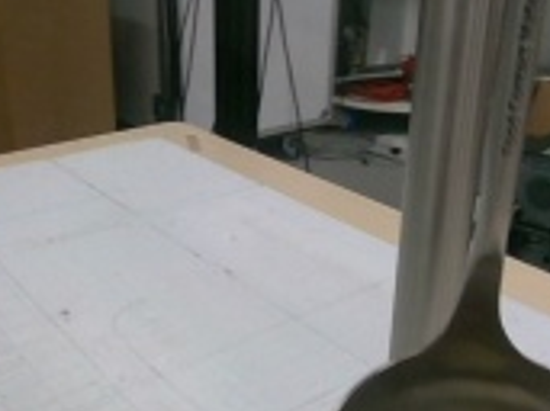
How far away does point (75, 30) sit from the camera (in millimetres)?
2155

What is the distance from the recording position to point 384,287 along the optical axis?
48.3cm

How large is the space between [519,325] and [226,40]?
1272 millimetres

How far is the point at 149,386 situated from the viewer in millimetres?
375

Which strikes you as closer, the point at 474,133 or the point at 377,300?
the point at 474,133

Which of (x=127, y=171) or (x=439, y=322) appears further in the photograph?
(x=127, y=171)

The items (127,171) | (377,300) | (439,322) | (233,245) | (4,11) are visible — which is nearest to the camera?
(439,322)

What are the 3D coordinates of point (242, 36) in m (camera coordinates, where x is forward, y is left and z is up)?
(1.573, 0.074, 0.377)

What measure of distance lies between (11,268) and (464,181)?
0.403m

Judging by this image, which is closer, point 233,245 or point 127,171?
point 233,245

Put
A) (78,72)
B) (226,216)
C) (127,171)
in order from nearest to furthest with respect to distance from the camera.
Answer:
1. (226,216)
2. (127,171)
3. (78,72)

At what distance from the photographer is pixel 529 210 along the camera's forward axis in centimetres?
177.9

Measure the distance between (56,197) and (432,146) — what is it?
511 mm

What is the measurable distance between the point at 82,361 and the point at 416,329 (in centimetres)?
25.2

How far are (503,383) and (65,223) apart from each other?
1.490 ft

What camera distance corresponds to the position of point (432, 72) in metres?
0.172

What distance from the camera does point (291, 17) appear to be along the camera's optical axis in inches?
104.55

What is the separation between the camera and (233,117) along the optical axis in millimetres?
1659

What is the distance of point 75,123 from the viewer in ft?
7.382

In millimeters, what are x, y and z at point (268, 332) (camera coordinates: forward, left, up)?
(428, 4, -78)

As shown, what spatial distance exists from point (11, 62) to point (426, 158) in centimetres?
210.8

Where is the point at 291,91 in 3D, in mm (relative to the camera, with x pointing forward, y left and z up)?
(2663, -56, 429)

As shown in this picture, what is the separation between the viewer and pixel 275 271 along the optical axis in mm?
503
